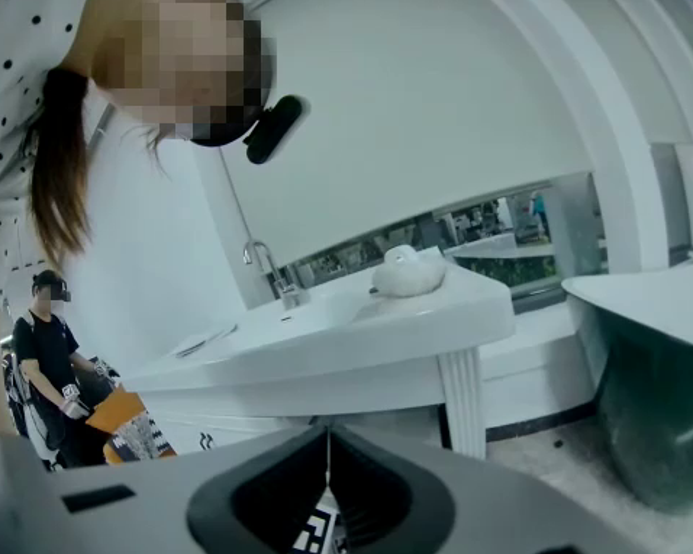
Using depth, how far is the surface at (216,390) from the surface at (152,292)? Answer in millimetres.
1156 millimetres
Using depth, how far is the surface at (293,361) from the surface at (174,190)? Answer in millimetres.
1126 millimetres
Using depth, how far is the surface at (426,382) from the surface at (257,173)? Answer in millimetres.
1061 millimetres
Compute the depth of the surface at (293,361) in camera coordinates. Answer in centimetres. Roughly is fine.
24 centimetres
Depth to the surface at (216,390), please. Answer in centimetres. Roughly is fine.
35 centimetres
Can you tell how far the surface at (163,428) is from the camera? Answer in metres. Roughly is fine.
0.49 metres
